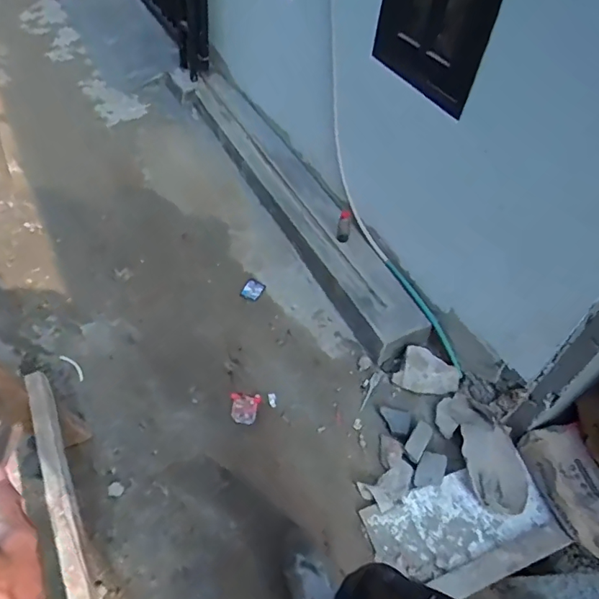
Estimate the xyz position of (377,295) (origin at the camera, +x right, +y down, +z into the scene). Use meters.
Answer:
(0.271, -0.014, 1.673)

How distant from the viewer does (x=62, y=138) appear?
7.036 feet

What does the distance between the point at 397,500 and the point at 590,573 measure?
51.5 centimetres

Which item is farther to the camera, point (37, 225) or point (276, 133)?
point (276, 133)

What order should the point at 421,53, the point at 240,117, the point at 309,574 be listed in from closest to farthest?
the point at 309,574
the point at 421,53
the point at 240,117

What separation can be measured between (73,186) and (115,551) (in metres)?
1.381

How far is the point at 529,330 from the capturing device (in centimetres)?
132.3

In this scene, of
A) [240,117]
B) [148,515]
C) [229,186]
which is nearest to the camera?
[148,515]

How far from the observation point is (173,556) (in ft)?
4.027

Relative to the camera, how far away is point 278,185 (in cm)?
209.4

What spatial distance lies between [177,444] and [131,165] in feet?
4.458

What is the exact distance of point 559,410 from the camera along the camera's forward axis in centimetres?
138.4

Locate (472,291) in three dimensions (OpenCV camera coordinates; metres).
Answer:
(0.527, -0.023, 1.466)

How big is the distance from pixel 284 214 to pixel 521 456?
4.068ft

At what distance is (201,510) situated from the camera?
1324 millimetres

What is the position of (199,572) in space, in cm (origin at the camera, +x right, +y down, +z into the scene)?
(-25.5, 69.1, 122.0)

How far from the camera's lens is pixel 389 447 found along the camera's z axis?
142.8 cm

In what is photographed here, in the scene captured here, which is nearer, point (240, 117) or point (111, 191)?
point (111, 191)

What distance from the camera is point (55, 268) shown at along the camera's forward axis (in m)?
1.787

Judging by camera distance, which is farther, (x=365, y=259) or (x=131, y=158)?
(x=131, y=158)

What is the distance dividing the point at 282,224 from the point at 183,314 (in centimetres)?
59.3

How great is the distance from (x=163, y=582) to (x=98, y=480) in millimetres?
311

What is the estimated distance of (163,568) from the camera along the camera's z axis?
1209 millimetres
